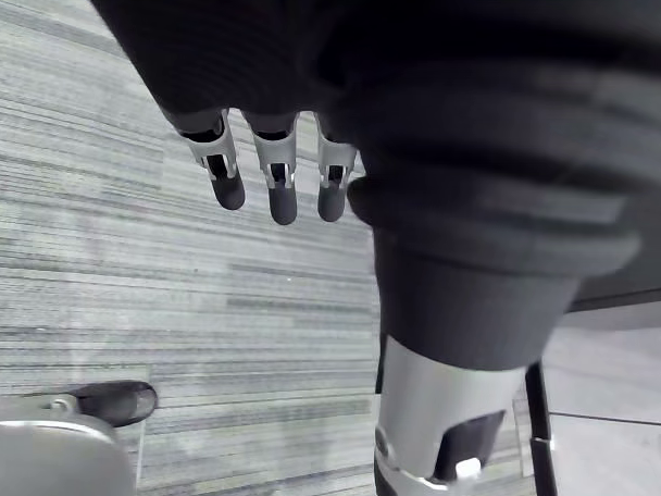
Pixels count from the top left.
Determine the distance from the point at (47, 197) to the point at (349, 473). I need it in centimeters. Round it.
Around 74 centimetres.
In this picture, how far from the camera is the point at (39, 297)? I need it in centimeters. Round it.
Roughly 53 centimetres.
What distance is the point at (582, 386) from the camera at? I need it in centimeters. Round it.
It's about 82 centimetres away.
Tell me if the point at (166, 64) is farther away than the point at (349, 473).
no
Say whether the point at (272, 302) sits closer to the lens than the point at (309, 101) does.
no
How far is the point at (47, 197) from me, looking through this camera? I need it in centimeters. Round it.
Close to 57 centimetres.
